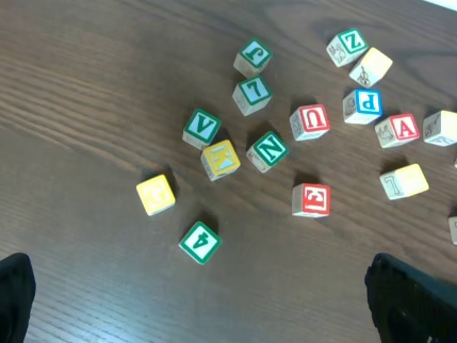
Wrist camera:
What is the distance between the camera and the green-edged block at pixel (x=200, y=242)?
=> 33.0 cm
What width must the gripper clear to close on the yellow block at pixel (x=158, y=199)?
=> 2.9 cm
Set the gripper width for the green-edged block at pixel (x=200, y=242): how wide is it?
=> 3.1 cm
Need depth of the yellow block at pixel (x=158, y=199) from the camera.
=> 33.7 cm
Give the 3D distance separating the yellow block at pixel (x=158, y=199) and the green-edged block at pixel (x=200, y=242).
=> 5.8 cm
